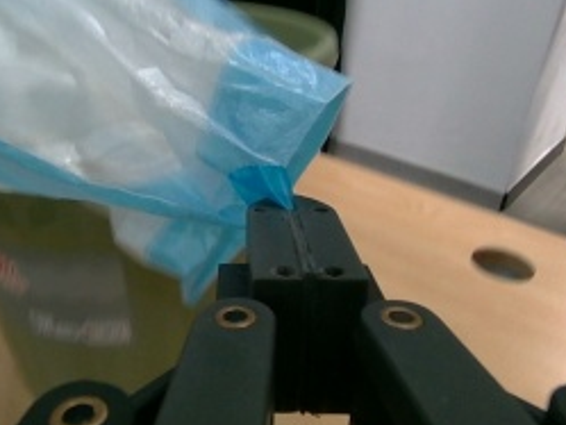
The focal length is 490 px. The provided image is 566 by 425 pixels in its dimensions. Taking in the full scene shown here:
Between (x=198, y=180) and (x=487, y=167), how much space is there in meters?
1.831

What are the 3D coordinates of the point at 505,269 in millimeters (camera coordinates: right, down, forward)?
(185, 47, 427)

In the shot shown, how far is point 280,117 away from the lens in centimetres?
15.7

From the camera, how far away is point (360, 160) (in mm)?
2103

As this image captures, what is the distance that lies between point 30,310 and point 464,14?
5.694 ft

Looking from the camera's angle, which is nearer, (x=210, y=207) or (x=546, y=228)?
(x=210, y=207)

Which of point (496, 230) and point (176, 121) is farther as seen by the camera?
point (496, 230)

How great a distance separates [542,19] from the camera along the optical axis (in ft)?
5.027

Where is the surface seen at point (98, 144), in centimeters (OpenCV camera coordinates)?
(-5.4, -2.0, 14.0)

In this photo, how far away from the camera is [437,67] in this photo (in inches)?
69.46

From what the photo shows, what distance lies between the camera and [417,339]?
0.066m

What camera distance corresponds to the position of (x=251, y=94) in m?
0.159

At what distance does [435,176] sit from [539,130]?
15.41 inches

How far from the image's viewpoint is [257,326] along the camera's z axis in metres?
0.066

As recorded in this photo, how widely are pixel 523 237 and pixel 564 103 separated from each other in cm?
180.9

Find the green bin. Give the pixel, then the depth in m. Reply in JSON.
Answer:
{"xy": [71, 287], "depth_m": 0.201}

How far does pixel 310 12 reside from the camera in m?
1.412
